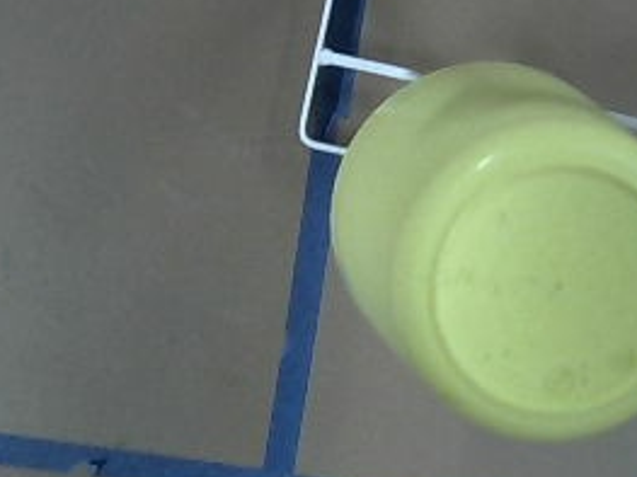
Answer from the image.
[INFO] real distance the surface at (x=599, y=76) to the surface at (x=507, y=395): 175 mm
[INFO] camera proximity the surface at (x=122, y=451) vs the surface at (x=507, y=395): the surface at (x=507, y=395)
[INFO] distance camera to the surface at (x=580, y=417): 197 mm
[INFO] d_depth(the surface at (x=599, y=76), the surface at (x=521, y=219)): 151 mm
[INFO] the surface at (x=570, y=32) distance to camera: 341 mm
